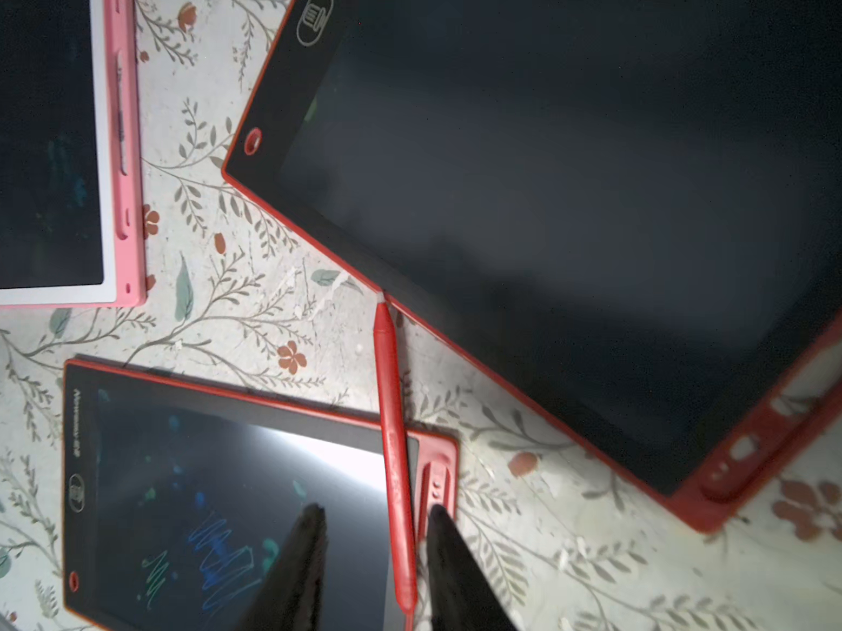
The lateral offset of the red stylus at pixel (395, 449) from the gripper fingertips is 0.6 centimeters to the right.
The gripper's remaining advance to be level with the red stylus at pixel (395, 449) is 4.2 centimeters.
